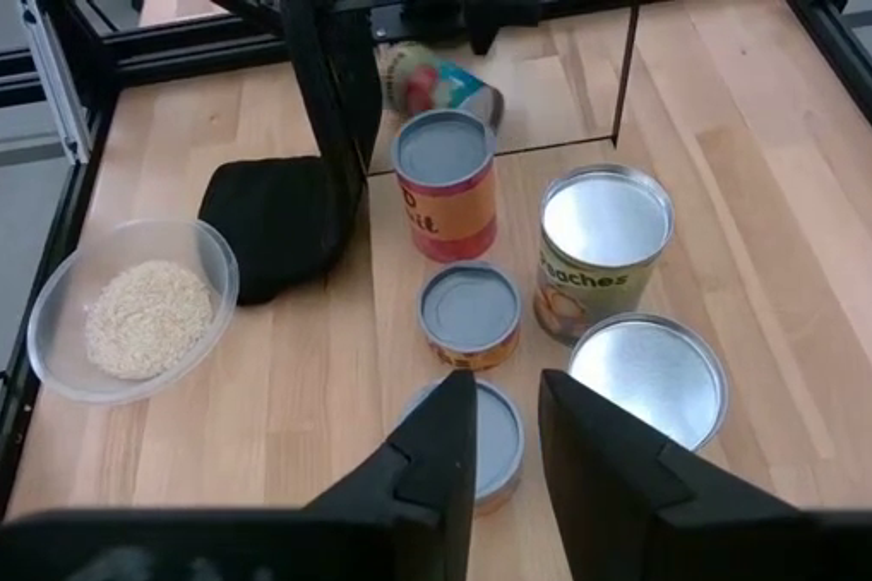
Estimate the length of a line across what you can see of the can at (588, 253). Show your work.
Real span ≈ 5.9 cm
Endpoints: (540, 249), (656, 260)
Apparent span = √((656 − 540)² + (260 − 249)²) = 117 px
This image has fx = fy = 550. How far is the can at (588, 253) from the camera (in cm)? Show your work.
Distance from the camera = focal length × real span ÷ apparent span = 550 × 5.9 ÷ 117 = 27.7 cm
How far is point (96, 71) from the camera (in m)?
0.590
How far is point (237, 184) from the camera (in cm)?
49.1
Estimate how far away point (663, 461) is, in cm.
6.9
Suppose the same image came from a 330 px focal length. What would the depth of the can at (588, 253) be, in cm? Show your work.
Distance from the camera = focal length × real span ÷ apparent span = 330 × 5.9 ÷ 117 = 16.6 cm
